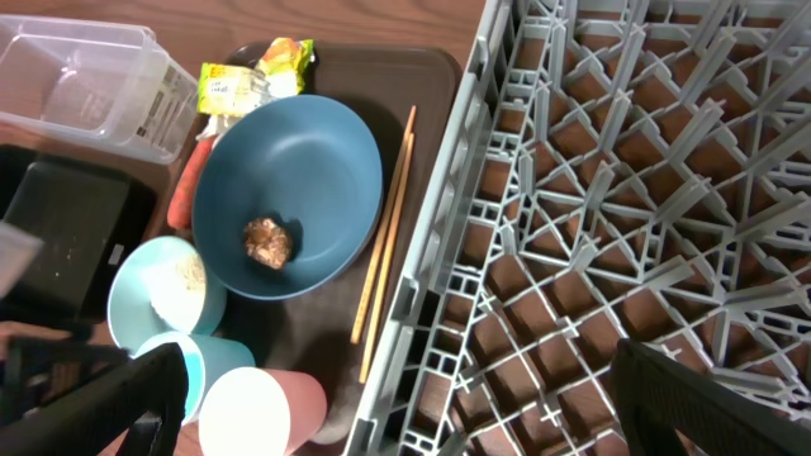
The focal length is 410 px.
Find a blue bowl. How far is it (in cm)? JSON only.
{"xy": [294, 169], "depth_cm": 44.2}
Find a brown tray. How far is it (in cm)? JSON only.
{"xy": [382, 80], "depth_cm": 44.5}
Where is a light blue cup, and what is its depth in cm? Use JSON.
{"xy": [136, 323], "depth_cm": 42.6}
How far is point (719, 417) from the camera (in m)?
0.063
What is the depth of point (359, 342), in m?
0.375
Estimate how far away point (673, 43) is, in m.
0.358
